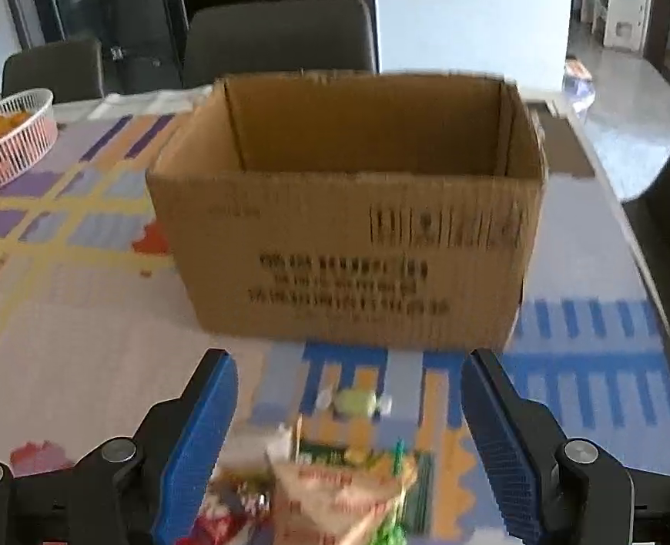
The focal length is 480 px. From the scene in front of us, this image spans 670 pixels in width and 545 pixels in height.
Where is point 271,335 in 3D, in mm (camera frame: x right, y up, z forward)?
(-47, -47, 347)

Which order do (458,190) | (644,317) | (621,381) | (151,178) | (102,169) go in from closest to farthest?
(458,190) < (151,178) < (621,381) < (644,317) < (102,169)

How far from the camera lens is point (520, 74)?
1.31 m

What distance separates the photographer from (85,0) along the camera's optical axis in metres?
1.51

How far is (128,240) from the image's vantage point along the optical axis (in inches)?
18.17

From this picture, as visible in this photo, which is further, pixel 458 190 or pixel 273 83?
pixel 273 83

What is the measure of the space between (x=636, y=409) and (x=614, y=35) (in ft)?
11.49

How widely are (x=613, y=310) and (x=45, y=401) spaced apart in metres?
0.46

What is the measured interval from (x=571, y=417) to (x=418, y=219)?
0.571 ft

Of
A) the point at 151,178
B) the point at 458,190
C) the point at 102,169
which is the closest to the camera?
the point at 458,190

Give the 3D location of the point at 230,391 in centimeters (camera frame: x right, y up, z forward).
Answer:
(-2.6, -3.0, 11.3)

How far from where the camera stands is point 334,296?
0.30m

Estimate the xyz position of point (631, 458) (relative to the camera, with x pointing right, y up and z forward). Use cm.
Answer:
(19.0, -12.6, 24.8)

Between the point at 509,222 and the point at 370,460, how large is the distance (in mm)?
159

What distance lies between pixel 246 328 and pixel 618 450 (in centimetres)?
27.5

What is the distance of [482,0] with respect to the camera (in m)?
1.17

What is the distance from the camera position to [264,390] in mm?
325

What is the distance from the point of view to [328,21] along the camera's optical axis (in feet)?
2.45

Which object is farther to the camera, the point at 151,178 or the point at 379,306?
the point at 379,306

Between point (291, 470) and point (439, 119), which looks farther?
point (439, 119)

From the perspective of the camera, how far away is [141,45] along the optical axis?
1.63m

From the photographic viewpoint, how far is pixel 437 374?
0.32 m

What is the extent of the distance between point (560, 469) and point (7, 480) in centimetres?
9.8
